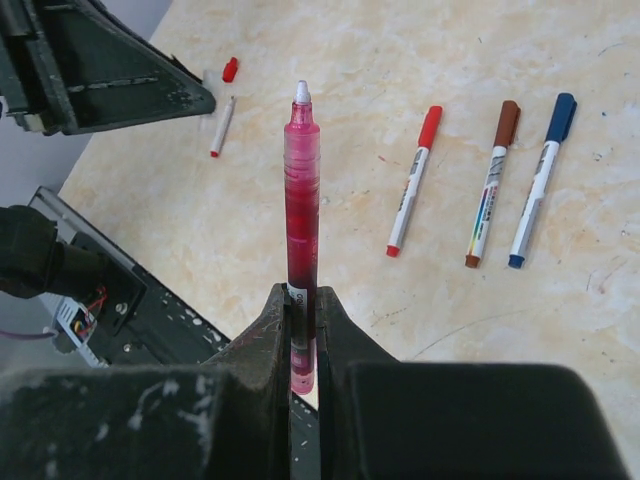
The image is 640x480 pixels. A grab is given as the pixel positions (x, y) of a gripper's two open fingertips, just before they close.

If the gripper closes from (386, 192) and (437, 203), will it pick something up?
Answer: Yes

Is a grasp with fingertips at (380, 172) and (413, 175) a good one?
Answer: No

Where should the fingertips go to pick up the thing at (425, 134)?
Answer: [[399, 179], [434, 183]]

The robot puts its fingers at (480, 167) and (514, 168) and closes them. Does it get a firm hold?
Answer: Yes

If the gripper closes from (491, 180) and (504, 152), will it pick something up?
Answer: No

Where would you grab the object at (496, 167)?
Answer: [[472, 182], [514, 185]]

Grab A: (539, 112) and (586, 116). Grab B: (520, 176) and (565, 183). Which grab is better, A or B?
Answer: B

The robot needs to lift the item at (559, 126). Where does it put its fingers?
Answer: [[518, 177], [566, 183]]

